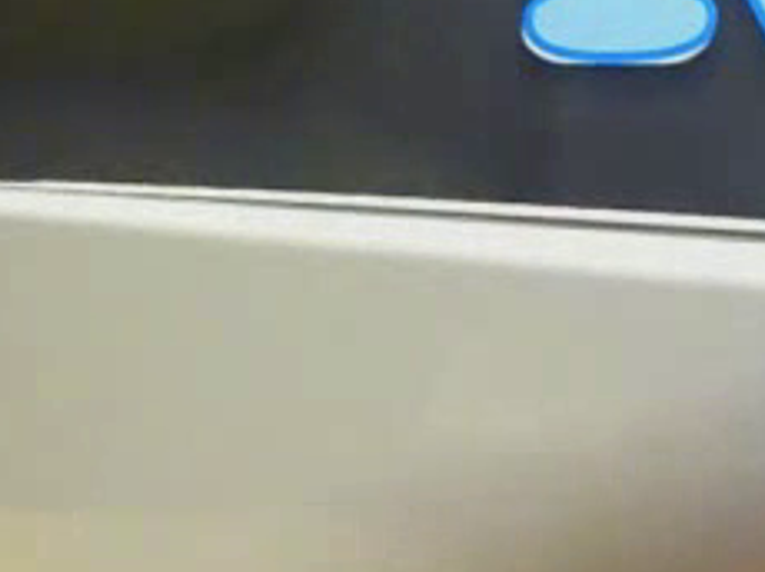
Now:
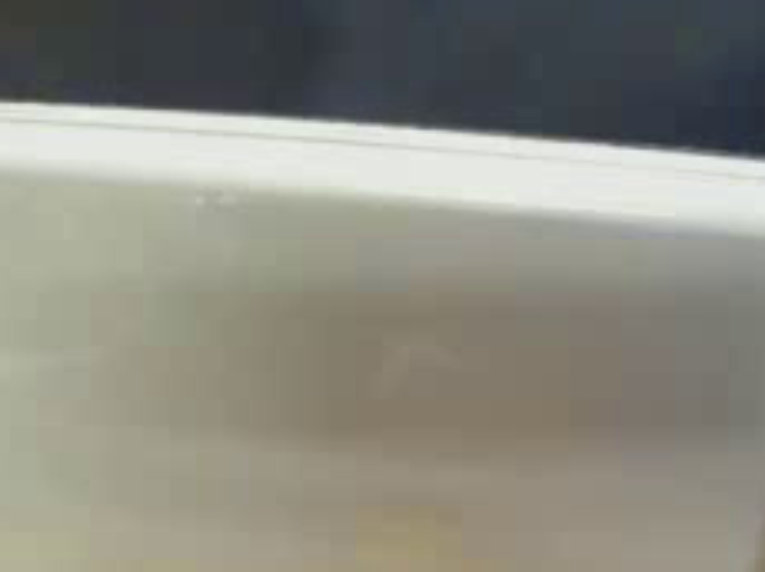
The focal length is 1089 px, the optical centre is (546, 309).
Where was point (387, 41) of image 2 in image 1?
[599, 141]
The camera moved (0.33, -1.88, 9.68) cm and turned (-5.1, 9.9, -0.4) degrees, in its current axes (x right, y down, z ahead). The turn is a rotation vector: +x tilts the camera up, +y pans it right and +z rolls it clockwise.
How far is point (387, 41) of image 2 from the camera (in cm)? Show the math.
In image 1: (599, 141)
Lens distortion: too large to triangulate
Estimated depth ≈ 48.4 cm
